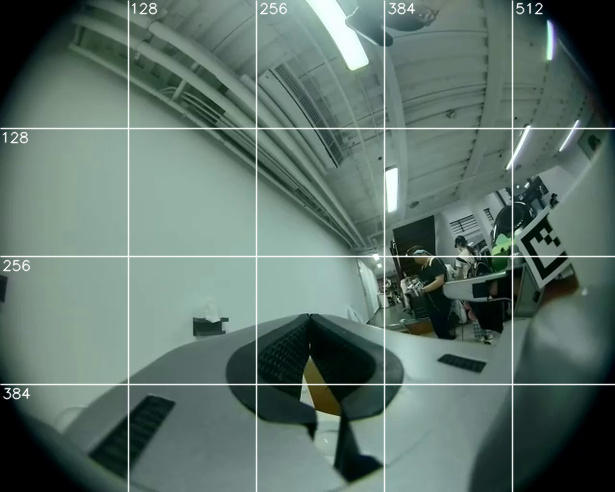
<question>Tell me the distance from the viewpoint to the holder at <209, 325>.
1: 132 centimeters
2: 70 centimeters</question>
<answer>2: 70 centimeters</answer>
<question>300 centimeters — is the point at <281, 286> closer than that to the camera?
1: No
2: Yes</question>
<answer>2: Yes</answer>
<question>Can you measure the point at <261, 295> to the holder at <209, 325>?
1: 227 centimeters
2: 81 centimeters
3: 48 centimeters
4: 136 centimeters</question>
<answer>3: 48 centimeters</answer>
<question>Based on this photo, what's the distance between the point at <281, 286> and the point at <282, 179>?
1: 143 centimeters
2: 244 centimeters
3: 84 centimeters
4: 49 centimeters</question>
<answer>1: 143 centimeters</answer>
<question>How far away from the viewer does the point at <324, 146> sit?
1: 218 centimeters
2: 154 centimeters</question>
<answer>2: 154 centimeters</answer>
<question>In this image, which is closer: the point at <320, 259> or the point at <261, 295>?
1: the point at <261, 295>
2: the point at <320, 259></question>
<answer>1: the point at <261, 295></answer>
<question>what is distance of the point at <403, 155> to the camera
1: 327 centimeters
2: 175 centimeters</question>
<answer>2: 175 centimeters</answer>
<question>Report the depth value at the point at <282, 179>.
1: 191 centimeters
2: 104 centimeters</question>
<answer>1: 191 centimeters</answer>
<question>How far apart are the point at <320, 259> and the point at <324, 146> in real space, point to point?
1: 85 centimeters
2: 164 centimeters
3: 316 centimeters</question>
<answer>2: 164 centimeters</answer>
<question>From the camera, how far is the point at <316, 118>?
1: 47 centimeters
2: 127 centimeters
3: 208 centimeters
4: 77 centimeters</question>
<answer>2: 127 centimeters</answer>
